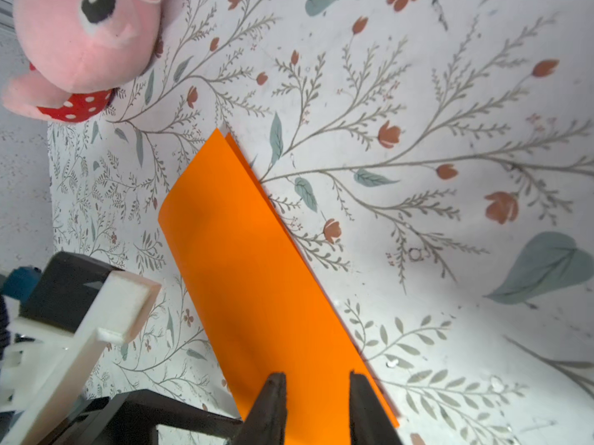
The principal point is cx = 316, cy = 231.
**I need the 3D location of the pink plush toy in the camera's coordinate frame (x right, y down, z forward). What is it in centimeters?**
(-16.2, -13.1, 19.7)

